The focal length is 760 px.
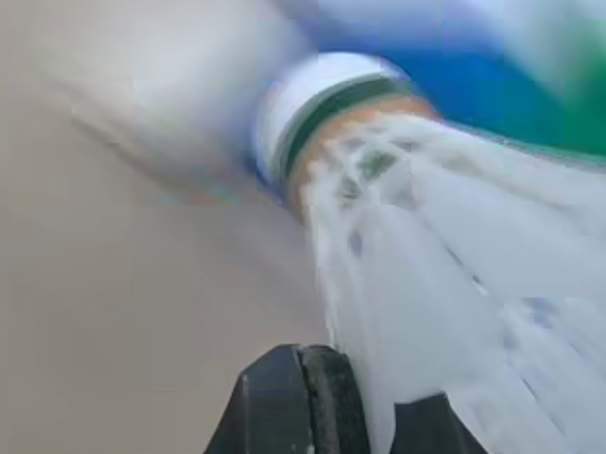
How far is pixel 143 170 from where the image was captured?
36.0 cm

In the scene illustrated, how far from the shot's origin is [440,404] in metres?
0.07

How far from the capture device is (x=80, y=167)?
346mm

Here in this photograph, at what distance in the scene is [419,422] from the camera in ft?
0.23
